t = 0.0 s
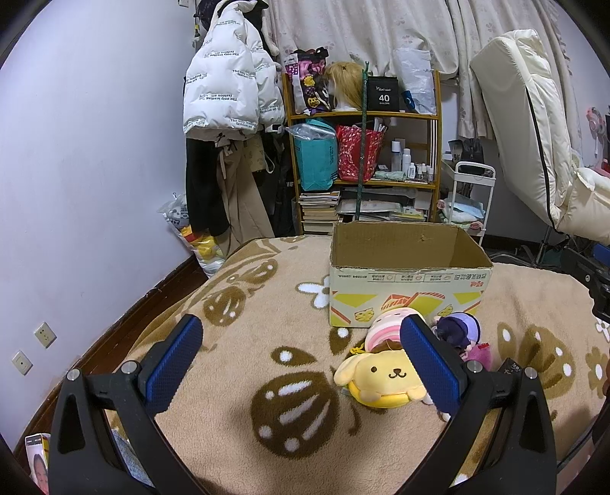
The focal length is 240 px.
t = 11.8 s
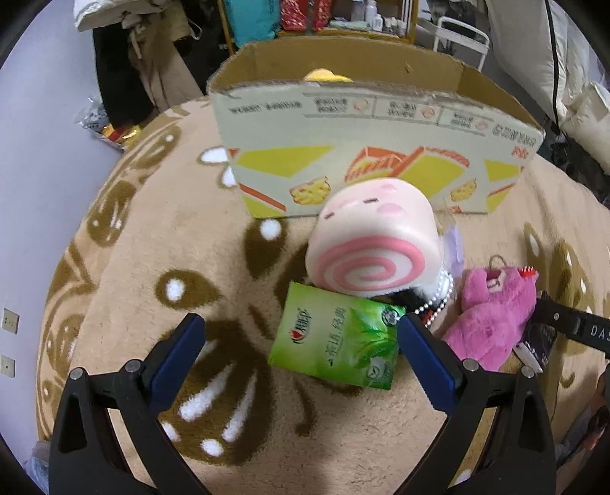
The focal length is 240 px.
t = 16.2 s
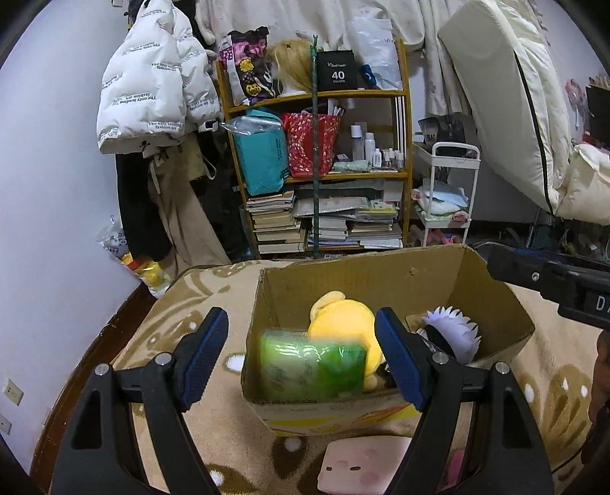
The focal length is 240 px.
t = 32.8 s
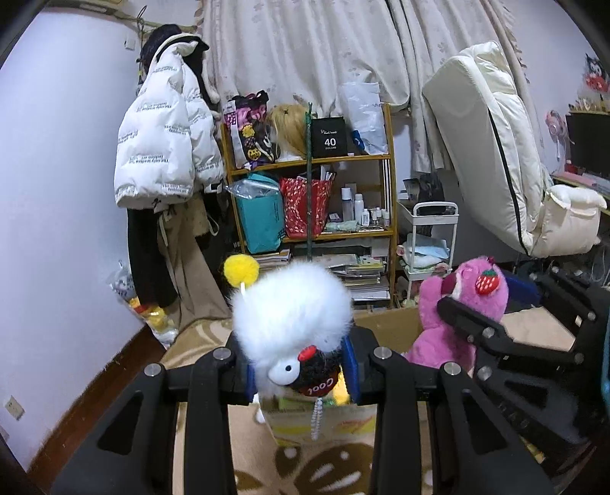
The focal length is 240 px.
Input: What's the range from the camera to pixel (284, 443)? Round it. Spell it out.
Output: twenty-two centimetres
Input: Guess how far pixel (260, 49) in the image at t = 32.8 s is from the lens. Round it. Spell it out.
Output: eighty-seven centimetres
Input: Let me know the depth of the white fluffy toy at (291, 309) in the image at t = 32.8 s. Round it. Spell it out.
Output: eight centimetres
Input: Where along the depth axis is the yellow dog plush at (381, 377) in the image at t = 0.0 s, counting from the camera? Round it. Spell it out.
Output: twenty centimetres
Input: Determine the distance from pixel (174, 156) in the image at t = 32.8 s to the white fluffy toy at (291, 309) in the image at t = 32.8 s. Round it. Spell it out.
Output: seventy-five centimetres
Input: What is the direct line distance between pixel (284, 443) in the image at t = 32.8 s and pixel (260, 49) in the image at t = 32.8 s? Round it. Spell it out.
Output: one hundred forty-four centimetres
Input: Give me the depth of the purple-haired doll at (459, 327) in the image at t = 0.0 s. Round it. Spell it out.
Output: twenty-three centimetres
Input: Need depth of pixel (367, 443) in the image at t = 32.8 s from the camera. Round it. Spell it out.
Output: twenty-two centimetres
